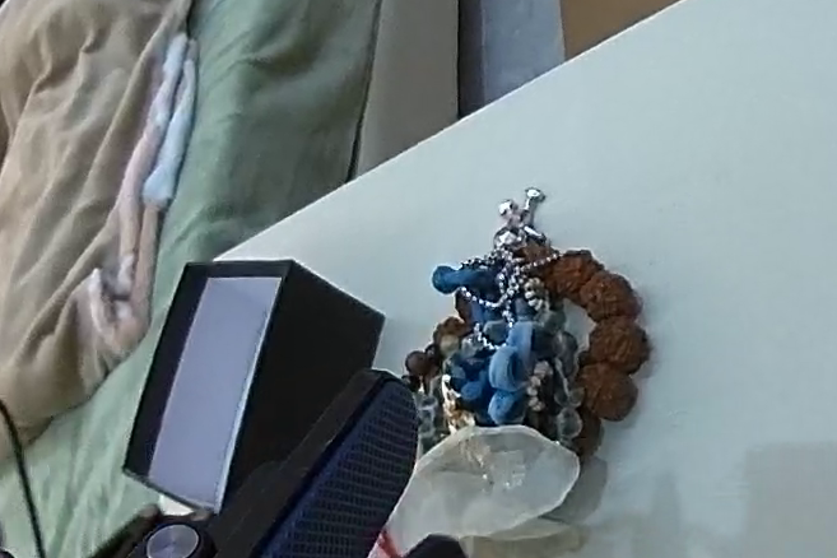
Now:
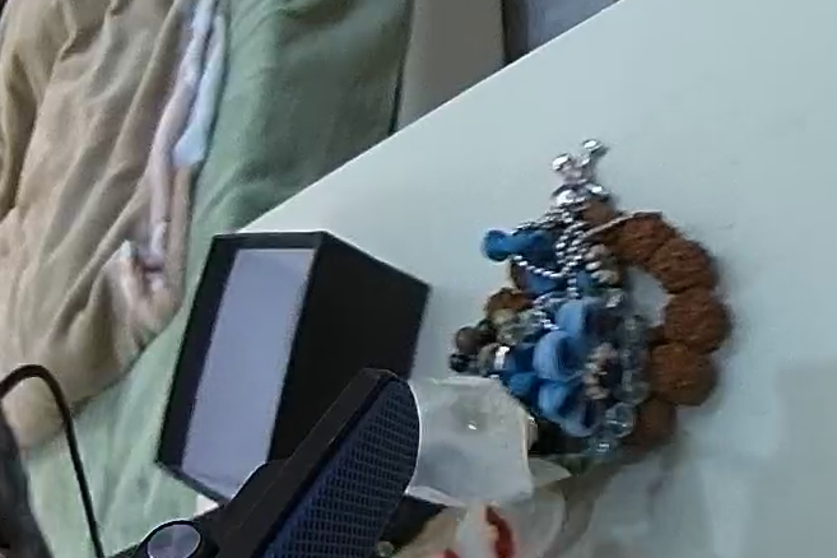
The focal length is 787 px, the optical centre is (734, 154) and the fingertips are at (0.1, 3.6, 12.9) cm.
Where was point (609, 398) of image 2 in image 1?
[546, 409]
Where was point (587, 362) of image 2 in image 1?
[531, 376]
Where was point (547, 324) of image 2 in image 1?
[491, 345]
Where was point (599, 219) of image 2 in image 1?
[535, 257]
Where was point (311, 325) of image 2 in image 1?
[274, 348]
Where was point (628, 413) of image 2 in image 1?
[559, 424]
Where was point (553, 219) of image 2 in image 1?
[495, 256]
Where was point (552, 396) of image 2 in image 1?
[499, 403]
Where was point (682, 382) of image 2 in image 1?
[604, 398]
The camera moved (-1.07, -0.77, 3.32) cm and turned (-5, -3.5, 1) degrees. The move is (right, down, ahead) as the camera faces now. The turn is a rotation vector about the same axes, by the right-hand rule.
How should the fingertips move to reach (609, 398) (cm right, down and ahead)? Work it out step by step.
In image 1: (546, 409)
Lens distortion: too large to triangulate
Depth ~ 20.9 cm
Right of the camera ~ -3.5 cm
Down from the camera ~ 6.8 cm
Offset = (right, down, depth) - fingertips = (-3.5, 6.8, 20.9) - (0.1, 3.6, 12.9) = (-3.6, 3.2, 8.0) cm
Is that point where the fingertips would close? no
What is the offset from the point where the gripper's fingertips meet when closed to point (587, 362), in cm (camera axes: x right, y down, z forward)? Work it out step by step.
In image 1: (531, 376)
Lens distortion: too large to triangulate
Depth ~ 20.7 cm
Right of the camera ~ -4.0 cm
Down from the camera ~ 5.7 cm
Offset = (right, down, depth) - fingertips = (-4.0, 5.7, 20.7) - (0.1, 3.6, 12.9) = (-4.1, 2.1, 7.8) cm
Is that point where the fingertips would close? no
